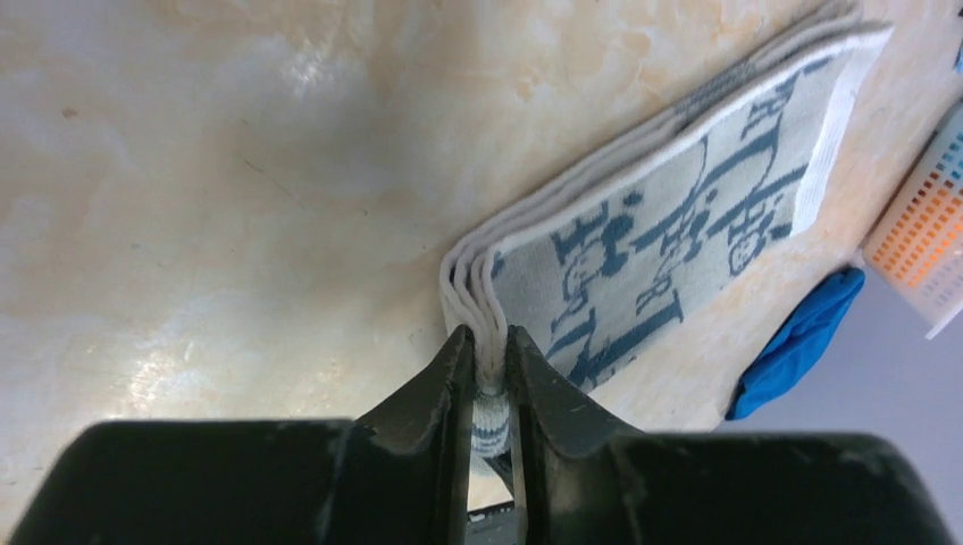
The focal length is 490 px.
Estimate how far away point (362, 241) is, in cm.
13.7
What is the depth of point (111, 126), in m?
0.088
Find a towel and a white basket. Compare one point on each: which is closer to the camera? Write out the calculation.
Towel: pixel (794, 351), depth: about 59.2 cm
White basket: pixel (914, 246), depth: about 49.2 cm
Comparison: 49.2 < 59.2
Closer to the camera: white basket
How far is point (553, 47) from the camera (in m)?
0.136
